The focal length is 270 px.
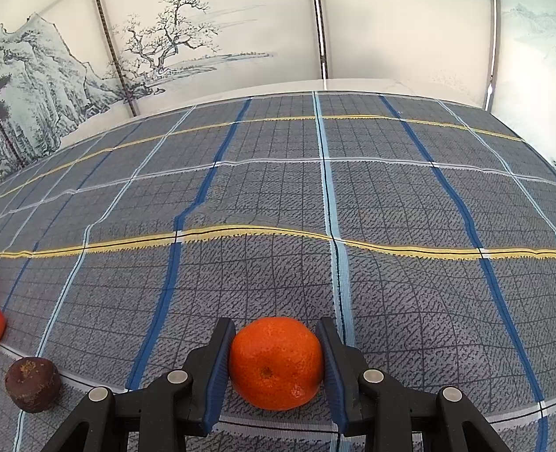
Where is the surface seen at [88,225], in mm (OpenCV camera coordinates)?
(-187, -6, 222)

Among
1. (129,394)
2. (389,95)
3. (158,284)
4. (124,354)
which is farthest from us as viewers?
(389,95)

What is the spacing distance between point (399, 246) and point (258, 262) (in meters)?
0.09

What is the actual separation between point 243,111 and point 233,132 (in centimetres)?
7.6

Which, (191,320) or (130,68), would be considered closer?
(191,320)

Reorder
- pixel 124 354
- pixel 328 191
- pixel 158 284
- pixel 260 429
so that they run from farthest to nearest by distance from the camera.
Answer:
pixel 328 191, pixel 158 284, pixel 124 354, pixel 260 429

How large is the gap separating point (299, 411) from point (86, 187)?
34.9 cm

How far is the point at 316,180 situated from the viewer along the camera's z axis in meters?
0.21

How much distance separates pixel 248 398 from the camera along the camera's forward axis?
8.9 cm

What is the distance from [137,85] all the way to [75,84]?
0.19 m

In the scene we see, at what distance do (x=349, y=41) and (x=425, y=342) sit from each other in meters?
0.62

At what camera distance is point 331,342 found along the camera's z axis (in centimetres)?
9.6

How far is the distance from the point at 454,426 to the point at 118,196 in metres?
0.31

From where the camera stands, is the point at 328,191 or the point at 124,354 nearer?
the point at 124,354

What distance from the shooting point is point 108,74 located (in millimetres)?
521

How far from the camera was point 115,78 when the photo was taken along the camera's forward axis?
0.53 meters

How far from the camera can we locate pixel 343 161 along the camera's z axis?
0.767ft

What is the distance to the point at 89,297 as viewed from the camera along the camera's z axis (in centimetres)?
15.6

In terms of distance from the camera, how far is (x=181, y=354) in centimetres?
12.2

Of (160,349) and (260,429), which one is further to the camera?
(160,349)

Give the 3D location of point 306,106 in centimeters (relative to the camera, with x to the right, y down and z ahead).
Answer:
(3.9, -16.7, 35.1)

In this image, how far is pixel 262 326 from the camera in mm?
98

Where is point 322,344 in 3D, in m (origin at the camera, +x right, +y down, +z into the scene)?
(0.018, 0.047, 0.099)
